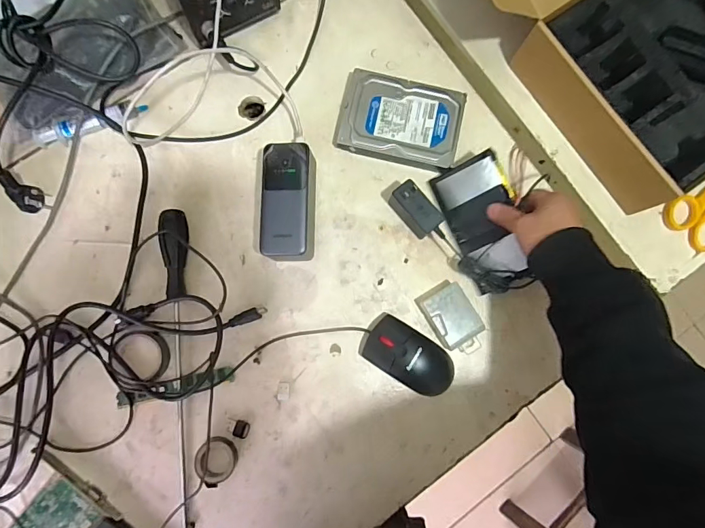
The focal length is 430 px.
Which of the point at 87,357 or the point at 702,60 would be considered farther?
the point at 702,60

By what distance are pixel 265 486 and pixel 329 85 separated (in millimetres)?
484

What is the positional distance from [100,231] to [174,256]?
101 mm

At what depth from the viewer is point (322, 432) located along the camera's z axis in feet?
1.641

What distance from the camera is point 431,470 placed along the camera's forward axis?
502mm

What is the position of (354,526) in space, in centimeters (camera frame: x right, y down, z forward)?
(0.3, 29.6, 48.8)

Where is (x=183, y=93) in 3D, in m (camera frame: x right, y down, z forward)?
(-0.209, -0.211, 0.536)

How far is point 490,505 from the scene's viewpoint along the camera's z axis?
1.238m

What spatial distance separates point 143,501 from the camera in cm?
47.4

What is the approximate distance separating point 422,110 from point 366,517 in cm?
48.0

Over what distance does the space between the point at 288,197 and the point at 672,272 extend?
0.492m

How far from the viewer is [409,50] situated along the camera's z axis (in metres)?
0.556

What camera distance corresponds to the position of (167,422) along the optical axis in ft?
1.613

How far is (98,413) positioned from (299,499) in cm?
24.6

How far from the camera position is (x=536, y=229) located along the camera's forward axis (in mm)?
432

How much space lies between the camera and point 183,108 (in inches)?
20.99

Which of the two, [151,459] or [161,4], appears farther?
[161,4]

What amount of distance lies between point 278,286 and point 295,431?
0.170m

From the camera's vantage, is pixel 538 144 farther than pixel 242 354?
Yes

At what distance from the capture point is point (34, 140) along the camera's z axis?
50.6cm

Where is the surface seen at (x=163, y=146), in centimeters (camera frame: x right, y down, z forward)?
(-22.7, -14.1, 52.0)
